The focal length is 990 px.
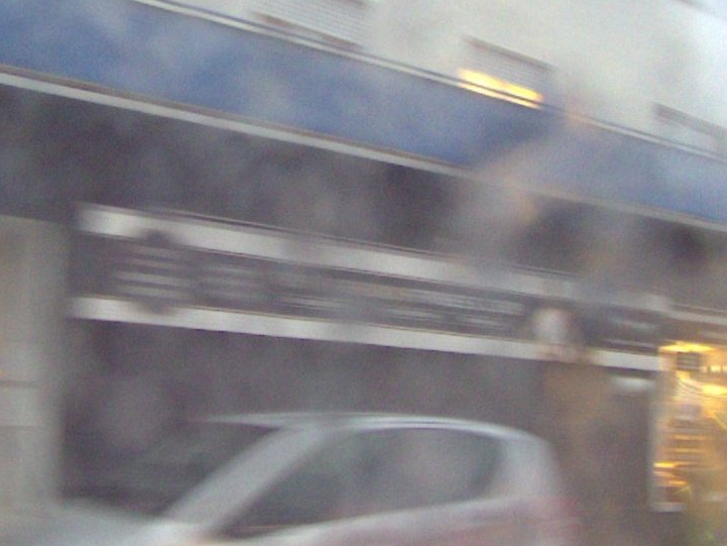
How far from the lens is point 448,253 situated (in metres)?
10.8

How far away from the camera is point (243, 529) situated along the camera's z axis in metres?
4.97

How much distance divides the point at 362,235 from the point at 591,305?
136 inches

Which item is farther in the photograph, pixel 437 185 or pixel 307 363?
pixel 437 185

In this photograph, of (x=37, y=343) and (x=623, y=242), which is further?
(x=623, y=242)

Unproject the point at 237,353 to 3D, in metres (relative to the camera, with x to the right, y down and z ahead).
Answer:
(-1.16, 0.70, 9.13)

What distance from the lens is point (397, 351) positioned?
10.3m

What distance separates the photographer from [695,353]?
13.7m

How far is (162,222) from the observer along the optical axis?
858 centimetres

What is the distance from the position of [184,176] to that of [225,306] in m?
1.17

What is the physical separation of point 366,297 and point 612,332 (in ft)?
12.2

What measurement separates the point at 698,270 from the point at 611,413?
236cm

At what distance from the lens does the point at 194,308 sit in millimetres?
8694

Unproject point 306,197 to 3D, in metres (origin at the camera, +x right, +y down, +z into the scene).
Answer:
(-0.57, -0.69, 9.77)

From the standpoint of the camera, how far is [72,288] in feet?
26.5

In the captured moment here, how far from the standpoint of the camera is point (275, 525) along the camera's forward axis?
5.03 m

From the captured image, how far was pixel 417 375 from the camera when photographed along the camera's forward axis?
10.5m

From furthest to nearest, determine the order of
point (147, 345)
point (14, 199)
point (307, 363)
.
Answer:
point (307, 363), point (147, 345), point (14, 199)

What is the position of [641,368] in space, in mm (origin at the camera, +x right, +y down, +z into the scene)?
(3312, 1154, 12724)

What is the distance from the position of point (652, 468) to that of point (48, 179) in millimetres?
8363

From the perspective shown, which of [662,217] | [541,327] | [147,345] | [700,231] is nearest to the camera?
[147,345]

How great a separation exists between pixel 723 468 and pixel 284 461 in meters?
8.45

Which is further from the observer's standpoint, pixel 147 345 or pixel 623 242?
pixel 623 242
